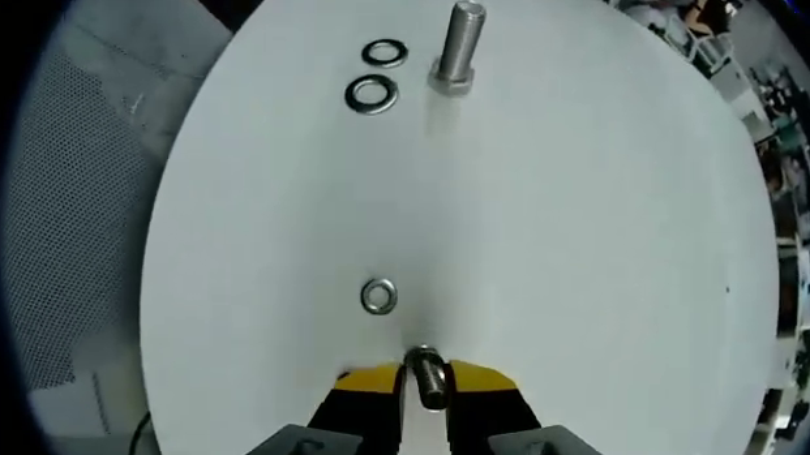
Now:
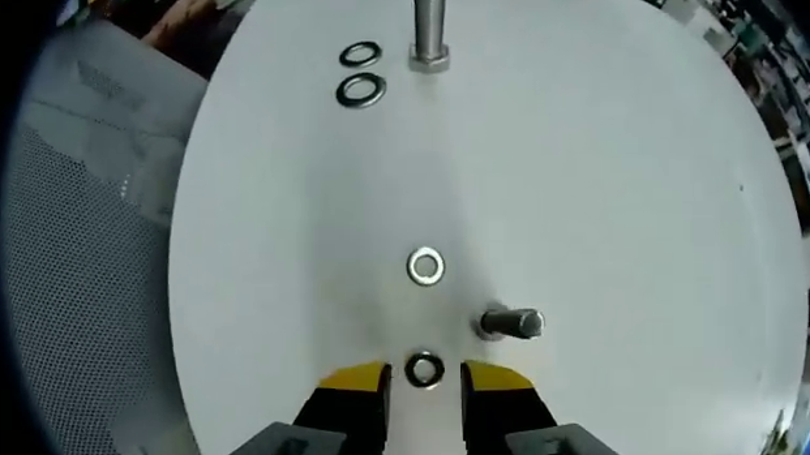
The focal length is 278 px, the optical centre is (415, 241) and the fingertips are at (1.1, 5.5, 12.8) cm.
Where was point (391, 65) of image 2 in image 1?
[411, 75]
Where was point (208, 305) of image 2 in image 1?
[180, 269]
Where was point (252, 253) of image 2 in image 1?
[228, 233]
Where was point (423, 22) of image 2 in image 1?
[454, 42]
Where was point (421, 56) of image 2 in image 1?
[443, 76]
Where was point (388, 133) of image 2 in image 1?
[386, 148]
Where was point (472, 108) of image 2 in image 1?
[478, 146]
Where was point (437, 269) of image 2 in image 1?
[389, 301]
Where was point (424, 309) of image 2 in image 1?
[369, 334]
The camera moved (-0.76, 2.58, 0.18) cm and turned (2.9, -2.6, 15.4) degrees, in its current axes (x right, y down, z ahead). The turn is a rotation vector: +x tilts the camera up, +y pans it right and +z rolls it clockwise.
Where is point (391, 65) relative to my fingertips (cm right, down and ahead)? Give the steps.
In image 1: (411, 75)
Lens distortion: too large to triangulate
Depth ≈ 17.9 cm
Right of the camera ≈ -1.8 cm
Down from the camera ≈ -13.3 cm
Offset = (right, down, depth) − fingertips = (-1.8, -13.3, 17.9) − (1.1, 5.5, 12.8) = (-2.9, -18.8, 5.1) cm
Would closing now pinch that exact spot? no
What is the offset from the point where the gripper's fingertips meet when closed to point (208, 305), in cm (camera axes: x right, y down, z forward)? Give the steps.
In image 1: (180, 269)
Lens distortion: too large to triangulate
Depth ≈ 13.7 cm
Right of the camera ≈ -13.3 cm
Down from the camera ≈ 4.1 cm
Offset = (right, down, depth) − fingertips = (-13.3, 4.1, 13.7) − (1.1, 5.5, 12.8) = (-14.4, -1.4, 0.9) cm
Would closing now pinch that exact spot? no
